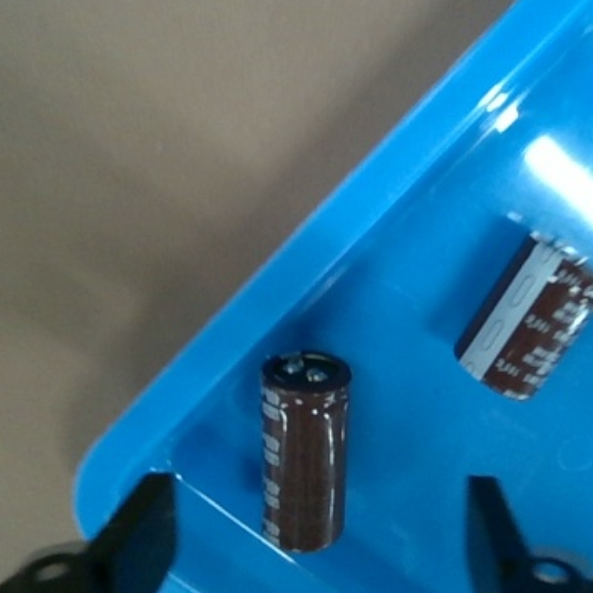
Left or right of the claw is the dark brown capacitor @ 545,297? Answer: Right
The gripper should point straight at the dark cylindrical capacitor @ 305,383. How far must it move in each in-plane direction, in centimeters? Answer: Left 0.7 centimeters, then up 2.6 centimeters
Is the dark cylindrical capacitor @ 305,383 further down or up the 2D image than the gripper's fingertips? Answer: Up
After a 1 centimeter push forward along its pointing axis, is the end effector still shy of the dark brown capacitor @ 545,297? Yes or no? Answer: Yes
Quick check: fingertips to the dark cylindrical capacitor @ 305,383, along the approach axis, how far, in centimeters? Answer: 4.1 centimeters
